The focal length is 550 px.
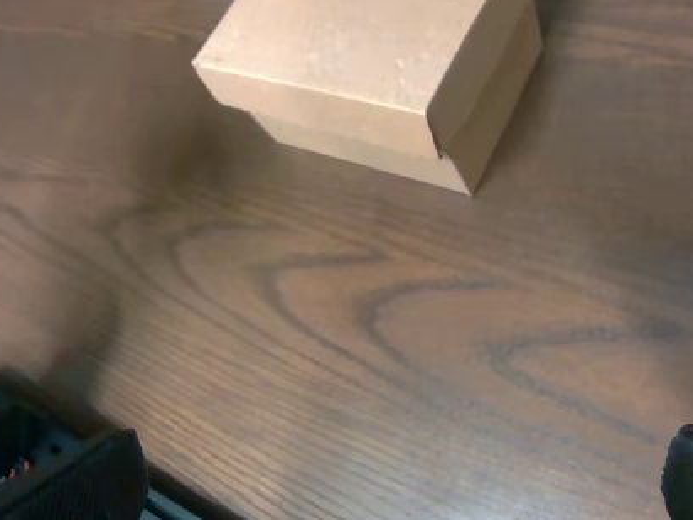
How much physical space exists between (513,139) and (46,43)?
2.130 feet

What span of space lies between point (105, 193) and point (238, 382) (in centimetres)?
27.2

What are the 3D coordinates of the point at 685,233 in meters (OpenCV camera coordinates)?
(0.203, -0.016, 0.308)

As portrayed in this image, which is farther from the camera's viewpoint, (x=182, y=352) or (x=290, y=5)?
(x=182, y=352)

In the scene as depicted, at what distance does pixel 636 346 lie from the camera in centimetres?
29.8

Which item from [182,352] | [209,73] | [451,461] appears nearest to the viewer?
[451,461]

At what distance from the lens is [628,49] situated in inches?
14.54

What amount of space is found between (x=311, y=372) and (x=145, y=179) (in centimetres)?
28.0

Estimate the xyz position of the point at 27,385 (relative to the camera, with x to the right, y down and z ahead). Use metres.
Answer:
(-0.282, 0.112, 0.513)

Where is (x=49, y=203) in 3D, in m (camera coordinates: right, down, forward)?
(-0.308, -0.059, 0.605)

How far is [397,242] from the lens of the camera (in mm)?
397

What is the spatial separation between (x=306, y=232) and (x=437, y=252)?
113 millimetres

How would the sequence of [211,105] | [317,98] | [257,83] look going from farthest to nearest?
[211,105], [257,83], [317,98]

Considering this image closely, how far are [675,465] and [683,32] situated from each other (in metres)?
0.375

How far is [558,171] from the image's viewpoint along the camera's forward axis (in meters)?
0.360

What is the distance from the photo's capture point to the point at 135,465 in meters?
0.097

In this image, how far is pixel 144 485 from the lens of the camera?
101 millimetres

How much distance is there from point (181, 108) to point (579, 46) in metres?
0.380

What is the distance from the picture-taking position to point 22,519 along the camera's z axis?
0.072m

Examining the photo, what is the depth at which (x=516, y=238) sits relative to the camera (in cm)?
35.6

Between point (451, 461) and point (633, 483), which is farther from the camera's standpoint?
point (451, 461)

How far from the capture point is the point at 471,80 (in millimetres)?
320

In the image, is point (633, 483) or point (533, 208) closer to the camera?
point (633, 483)
